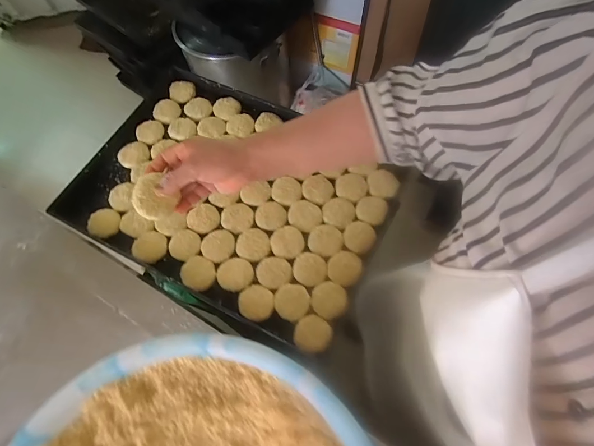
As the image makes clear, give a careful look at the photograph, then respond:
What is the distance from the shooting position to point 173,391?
1.187 feet

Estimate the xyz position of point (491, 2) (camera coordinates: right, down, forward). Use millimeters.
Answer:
(772, -873, 1260)

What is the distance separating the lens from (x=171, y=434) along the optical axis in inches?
13.76

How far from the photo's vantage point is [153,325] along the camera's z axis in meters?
0.495

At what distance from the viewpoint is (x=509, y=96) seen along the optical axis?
0.783 ft

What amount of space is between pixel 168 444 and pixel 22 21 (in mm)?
2677

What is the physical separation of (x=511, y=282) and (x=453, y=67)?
205 millimetres

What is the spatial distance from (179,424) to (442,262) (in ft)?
1.085

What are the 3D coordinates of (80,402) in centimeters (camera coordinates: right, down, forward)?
(-23.5, 19.5, 35.1)

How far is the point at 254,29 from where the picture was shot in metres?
1.248

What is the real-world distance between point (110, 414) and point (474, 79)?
494 mm

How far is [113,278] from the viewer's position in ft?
1.723

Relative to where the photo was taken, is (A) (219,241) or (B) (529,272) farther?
(A) (219,241)

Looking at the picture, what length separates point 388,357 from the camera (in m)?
0.566

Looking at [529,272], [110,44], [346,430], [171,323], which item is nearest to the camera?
[529,272]

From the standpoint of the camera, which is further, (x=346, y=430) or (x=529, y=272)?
(x=346, y=430)

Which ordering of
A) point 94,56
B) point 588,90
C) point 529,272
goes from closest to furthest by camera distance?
point 588,90, point 529,272, point 94,56

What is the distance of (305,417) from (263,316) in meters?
0.200

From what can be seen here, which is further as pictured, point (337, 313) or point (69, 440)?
point (337, 313)

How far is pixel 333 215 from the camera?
58.2 cm

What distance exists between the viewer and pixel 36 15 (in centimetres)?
196.3

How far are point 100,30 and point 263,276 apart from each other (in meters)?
1.561

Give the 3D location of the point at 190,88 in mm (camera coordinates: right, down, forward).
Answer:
(-239, -302, 718)
